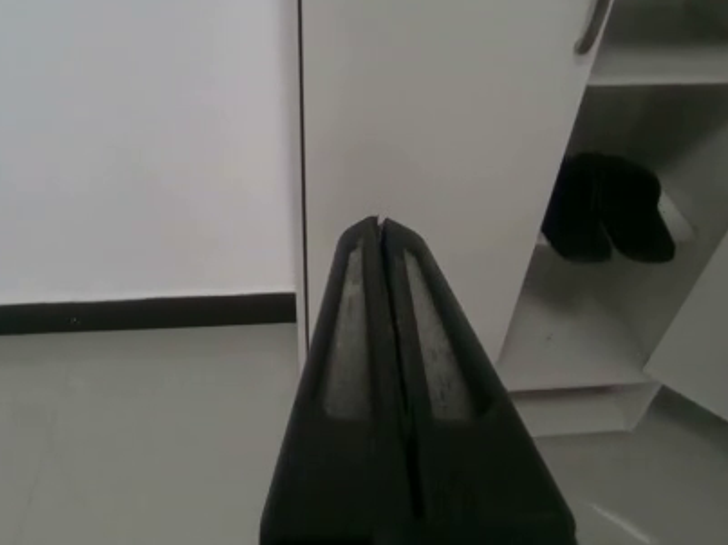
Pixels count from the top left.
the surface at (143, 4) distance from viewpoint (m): 0.693
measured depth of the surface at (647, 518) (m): 0.865
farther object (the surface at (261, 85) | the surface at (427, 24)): surface at (261, 85)
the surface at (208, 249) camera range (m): 0.950
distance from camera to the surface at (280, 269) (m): 0.995
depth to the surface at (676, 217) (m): 0.777
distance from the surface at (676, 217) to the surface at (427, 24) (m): 0.486
